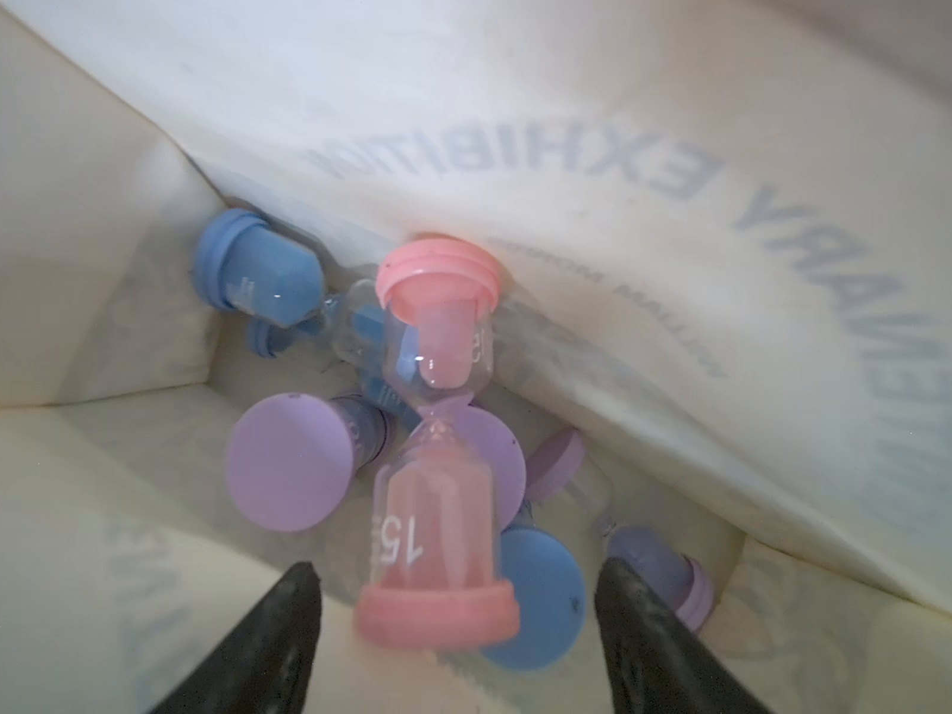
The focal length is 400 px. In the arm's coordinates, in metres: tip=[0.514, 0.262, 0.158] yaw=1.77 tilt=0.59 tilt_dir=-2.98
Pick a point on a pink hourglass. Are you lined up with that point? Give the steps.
Pink hourglass: at (435, 469)
Spot straight below the gripper: (459, 583)
Error right in the picture ≈ -0.006 m
Error up in the picture ≈ 0.024 m
Picture right, in the arm's axes = (cos(yaw), sin(yaw)) = (cos(1.77), sin(1.77)) = (-0.198, 0.980)
Picture up, in the arm's axes = (-sin(yaw), cos(yaw)) = (-0.980, -0.198)
Move = error right × picture right + error up × picture up = -0.006 × (-0.198, 0.980) + 0.024 × (-0.980, -0.198) = (-0.022, -0.011) m
Target = tip + move = (0.514, 0.262) + (-0.022, -0.011) = (0.492, 0.251) m
Length of the move = √((-0.022)² + (-0.011)²) = 0.025 m
Lined up (within 0.02 m)? 0.025 ≥ 0.02, so no
